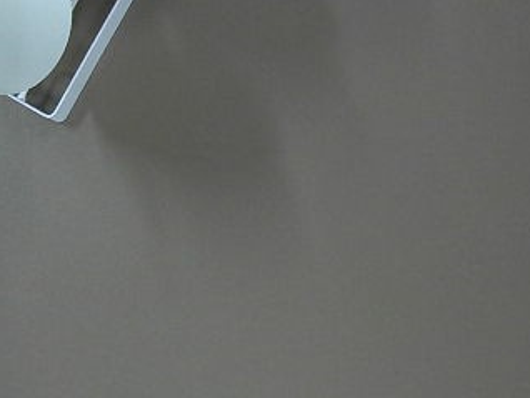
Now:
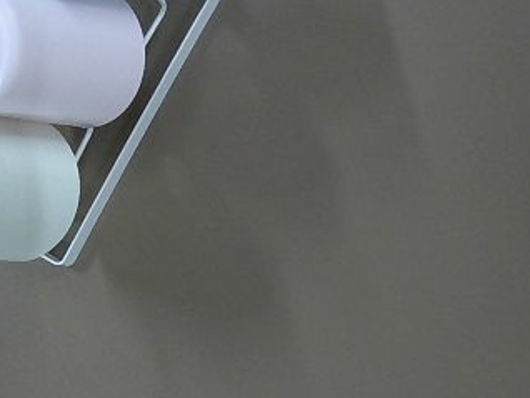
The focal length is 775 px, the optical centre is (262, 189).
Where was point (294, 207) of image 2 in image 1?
[292, 61]
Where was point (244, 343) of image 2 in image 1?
[237, 198]
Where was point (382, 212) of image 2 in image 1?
[382, 65]
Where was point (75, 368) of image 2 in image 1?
[65, 225]
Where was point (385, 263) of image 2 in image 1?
[384, 117]
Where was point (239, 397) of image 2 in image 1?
[231, 251]
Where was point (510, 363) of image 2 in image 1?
[509, 216]
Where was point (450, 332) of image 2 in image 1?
[449, 185]
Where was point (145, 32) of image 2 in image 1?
out of view
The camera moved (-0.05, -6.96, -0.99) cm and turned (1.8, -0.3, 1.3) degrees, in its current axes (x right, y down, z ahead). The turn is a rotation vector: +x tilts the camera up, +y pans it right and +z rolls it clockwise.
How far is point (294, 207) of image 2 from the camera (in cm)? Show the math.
In image 1: (292, 61)
Lens distortion: small
With the camera's turn undone = (292, 61) rotated by (-1.8, 0.3, -1.3) degrees = (293, 85)
Disparity in y = 85 - 207 = -122 px
Pixels from centre = 85 - 189 = -104 px
Depth = (focal length · move down - pixels from centre · move ahead) / disparity = (775 · (-6.96) - (-104) · (-0.99)) / (-122) = (-5394 - 102.96) / (-122) = -5496.96 / (-122) = 45.1 cm
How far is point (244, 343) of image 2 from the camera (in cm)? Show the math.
In image 1: (237, 198)
Lens distortion: small
With the camera's turn undone = (237, 198) rotated by (-1.8, 0.3, -1.3) degrees = (242, 223)
Disparity in y = 223 - 343 = -120 px
Pixels from centre = 223 - 189 = 34 px
Depth = (focal length · move down - pixels from centre · move ahead) / disparity = (775 · (-6.96) - 34 · (-0.99)) / (-120) = (-5394 - (-33.66)) / (-120) = -5360.34 / (-120) = 44.7 cm
